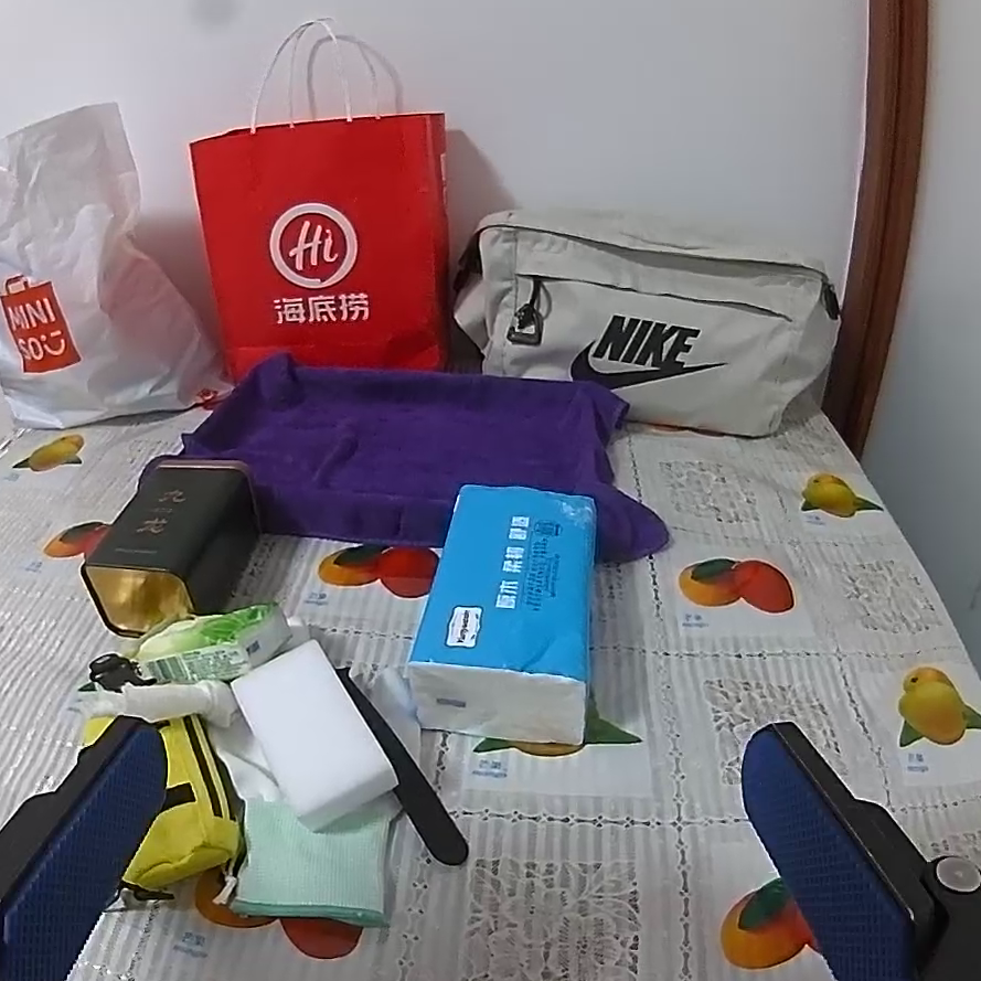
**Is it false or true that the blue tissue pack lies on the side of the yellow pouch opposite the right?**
False.

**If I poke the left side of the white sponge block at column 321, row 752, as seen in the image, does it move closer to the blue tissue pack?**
Yes.

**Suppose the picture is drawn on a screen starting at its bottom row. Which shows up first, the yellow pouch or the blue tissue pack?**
The yellow pouch.

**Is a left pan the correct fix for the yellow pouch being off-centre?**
Yes.

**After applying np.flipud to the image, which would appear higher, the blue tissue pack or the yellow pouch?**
The yellow pouch.

